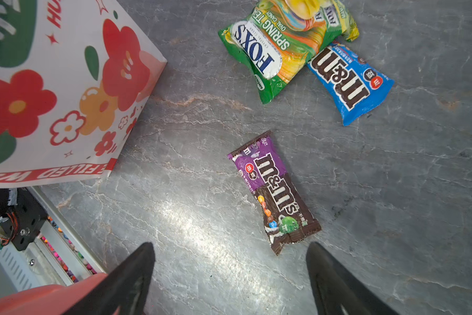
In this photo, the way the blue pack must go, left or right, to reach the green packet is left.
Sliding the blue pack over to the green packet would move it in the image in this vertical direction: up.
